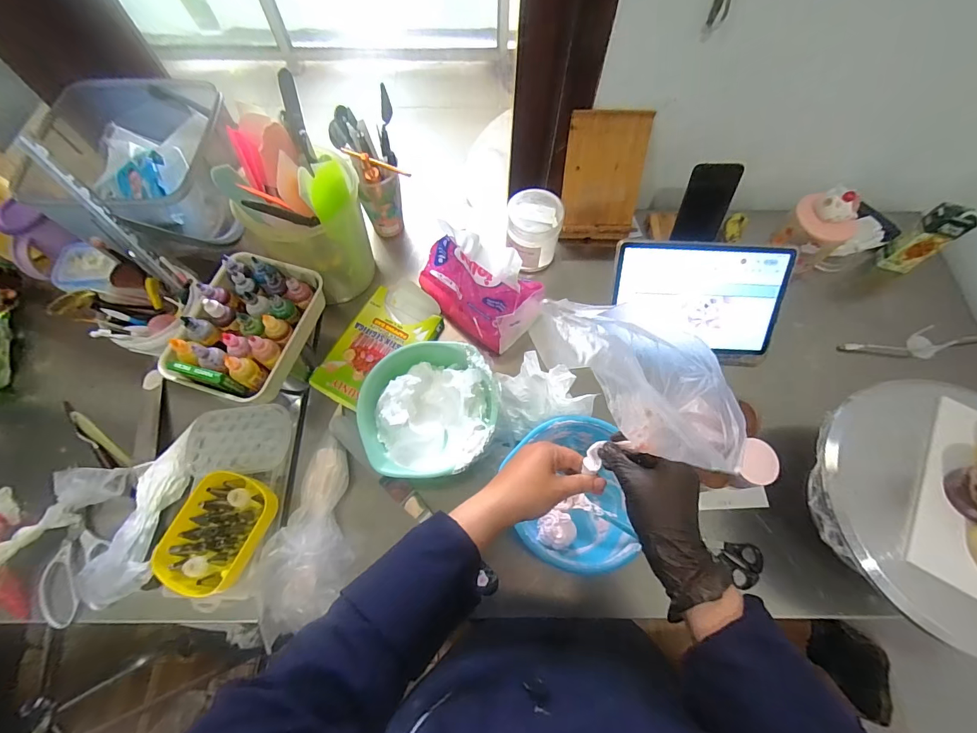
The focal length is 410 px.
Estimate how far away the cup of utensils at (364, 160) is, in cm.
64.5
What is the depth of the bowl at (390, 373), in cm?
58.9
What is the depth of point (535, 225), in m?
0.638
